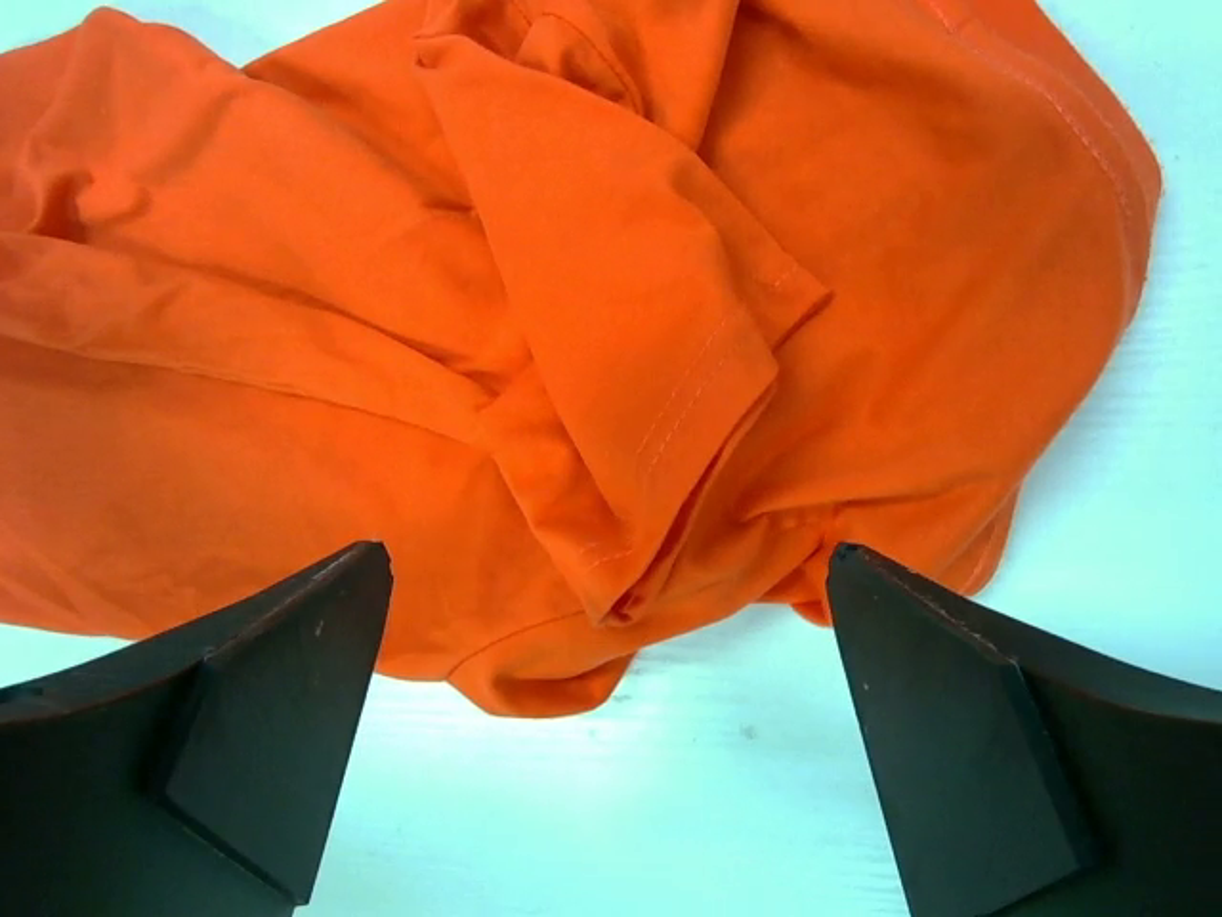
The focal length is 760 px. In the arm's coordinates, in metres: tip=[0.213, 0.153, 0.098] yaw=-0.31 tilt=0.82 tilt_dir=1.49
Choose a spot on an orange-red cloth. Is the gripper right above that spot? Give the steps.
Orange-red cloth: at (608, 306)
Where the gripper would land: (650, 526)
Offset right in the picture ≈ -0.016 m
Offset up in the picture ≈ 0.060 m
Picture right, in the arm's axes = (cos(yaw), sin(yaw)) = (cos(-0.31), sin(-0.31)) = (0.952, -0.305)
Picture up, in the arm's axes = (-sin(yaw), cos(yaw)) = (0.305, 0.952)
Move = offset right × picture right + offset up × picture up = -0.016 × (0.952, -0.305) + 0.060 × (0.305, 0.952) = (0.003, 0.062) m
Target = tip + move = (0.213, 0.153) + (0.003, 0.062) = (0.216, 0.215) m
Length of the move = √(0.003² + 0.062²) = 0.062 m
Lined up (within 0.02 m)? 0.062 ≥ 0.02, so no
